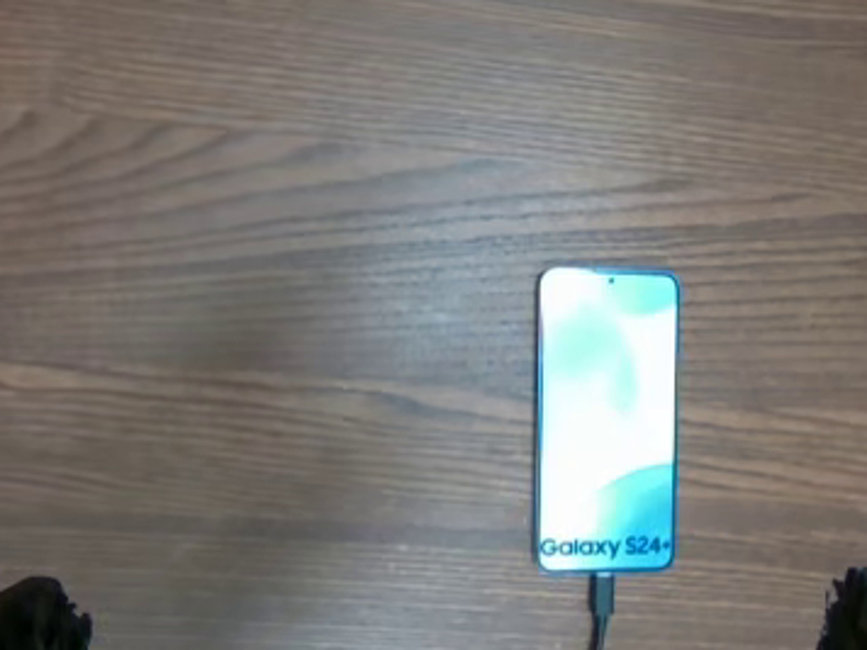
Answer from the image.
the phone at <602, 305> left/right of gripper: Right.
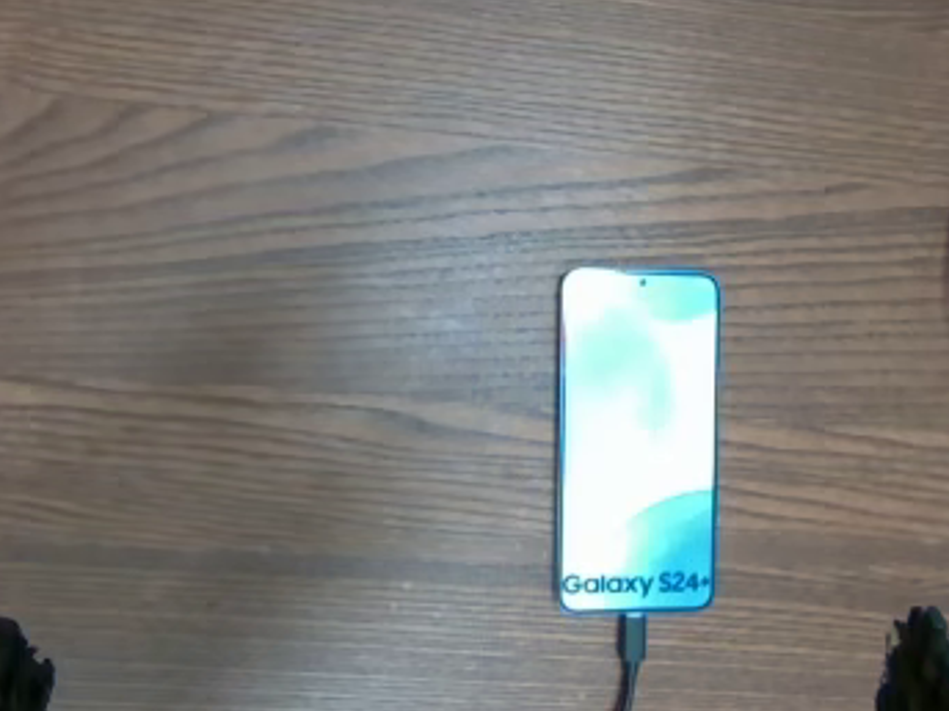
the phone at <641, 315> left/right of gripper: Right.
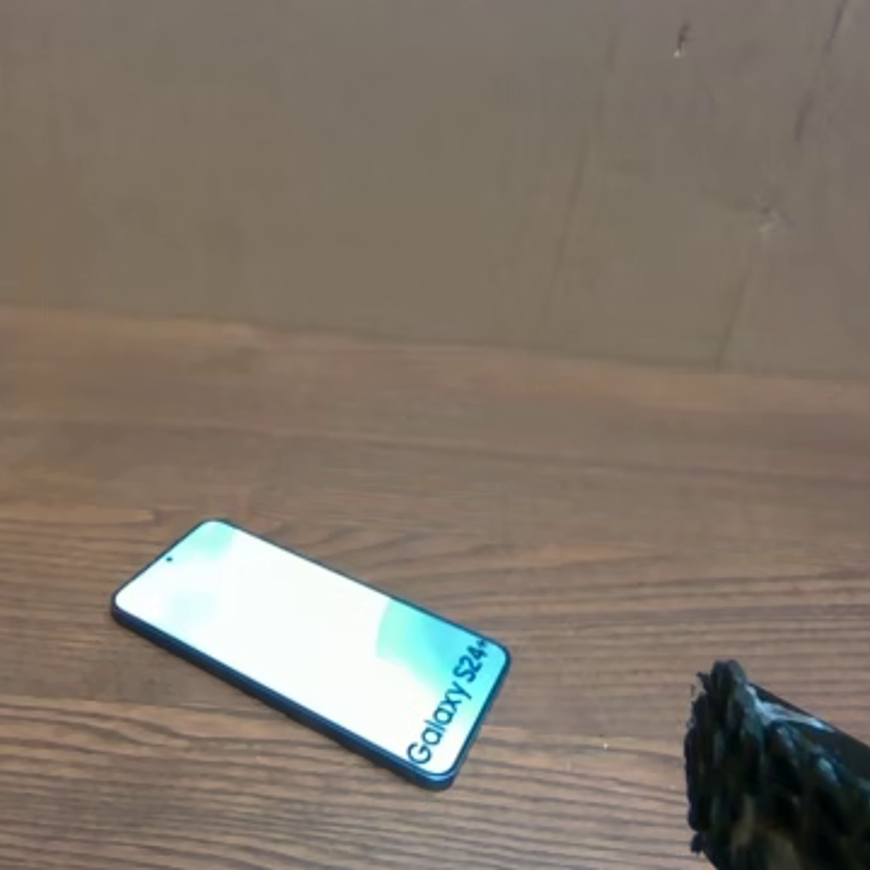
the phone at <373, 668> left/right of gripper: Right.
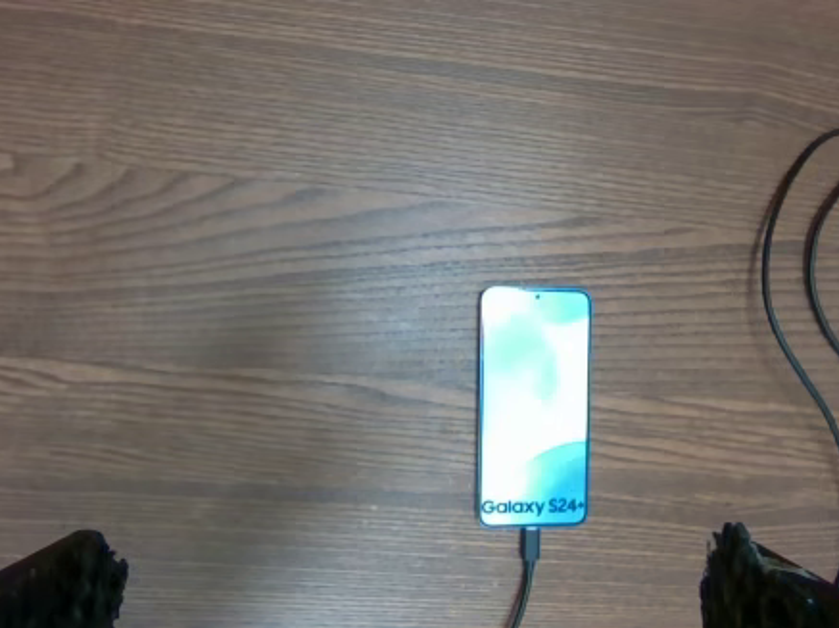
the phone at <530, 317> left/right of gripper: Right.
